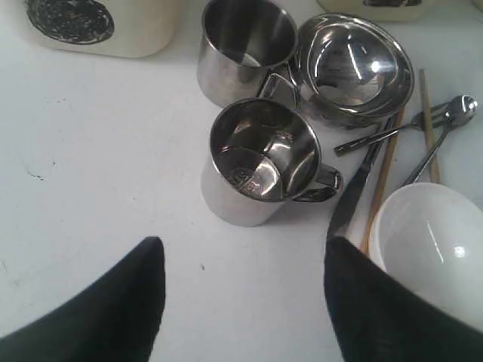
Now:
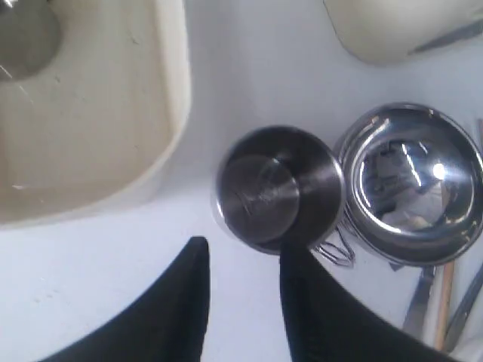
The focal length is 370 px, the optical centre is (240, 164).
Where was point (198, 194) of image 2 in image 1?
[191, 68]
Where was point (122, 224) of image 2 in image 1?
[127, 72]
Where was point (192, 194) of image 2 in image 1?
[186, 68]
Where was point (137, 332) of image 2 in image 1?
on the gripper
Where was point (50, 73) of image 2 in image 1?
out of view
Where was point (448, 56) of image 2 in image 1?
[405, 32]
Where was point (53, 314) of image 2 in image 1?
[57, 113]
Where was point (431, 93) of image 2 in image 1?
hidden
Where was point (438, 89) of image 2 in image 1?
hidden
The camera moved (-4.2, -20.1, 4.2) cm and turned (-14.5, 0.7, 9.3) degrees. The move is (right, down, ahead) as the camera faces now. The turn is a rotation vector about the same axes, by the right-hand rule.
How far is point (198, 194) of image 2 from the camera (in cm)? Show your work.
Same point in image 1: (191, 68)
Lens distortion: small
Without the rotation = (191, 68) rotated by (14.5, -0.7, -9.3) degrees = (156, -30)
Shift in y = -30 − 194 = -224 px
Pixels from centre = -30 − 164 = -194 px
Depth = (focal length × move down − pixels from centre × move ahead) ÷ shift = (370 × (-20.1) − (-194) × 4.2) ÷ (-224) = (-7437 − (-814.8)) ÷ (-224) = -6622.2 ÷ (-224) = 29.6 cm
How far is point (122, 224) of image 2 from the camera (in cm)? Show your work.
Same point in image 1: (127, 72)
Lens distortion: small
Without the rotation = (127, 72) rotated by (14.5, -0.7, -9.3) degrees = (88, -14)
Shift in y = -14 − 224 = -238 px
Pixels from centre = -14 − 164 = -178 px
Depth = (focal length × move down − pixels from centre × move ahead) ÷ shift = (370 × (-20.1) − (-178) × 4.2) ÷ (-238) = (-7437 − (-747.6)) ÷ (-238) = -6689.4 ÷ (-238) = 28.1 cm
